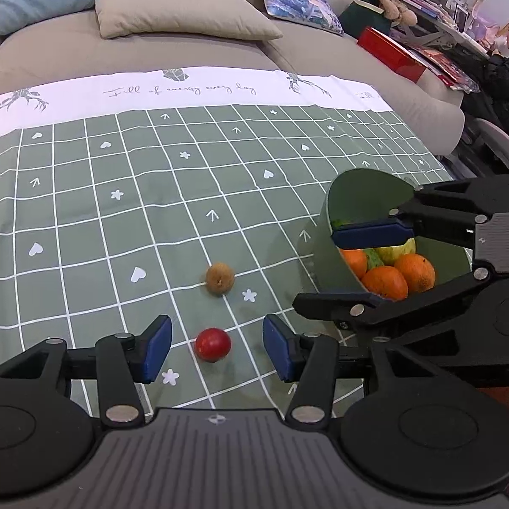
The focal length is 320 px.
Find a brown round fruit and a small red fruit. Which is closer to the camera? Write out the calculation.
Brown round fruit: pixel (221, 278), depth ≈ 27.7 cm
Small red fruit: pixel (212, 343), depth ≈ 24.1 cm
Depths: 24.1 < 27.7
Closer to the camera: small red fruit
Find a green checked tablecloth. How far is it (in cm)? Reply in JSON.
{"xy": [67, 226], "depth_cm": 29.9}
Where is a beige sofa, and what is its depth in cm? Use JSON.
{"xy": [172, 53], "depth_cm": 57.8}
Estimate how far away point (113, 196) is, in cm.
33.1
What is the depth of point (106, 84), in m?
0.475
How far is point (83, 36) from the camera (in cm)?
57.8
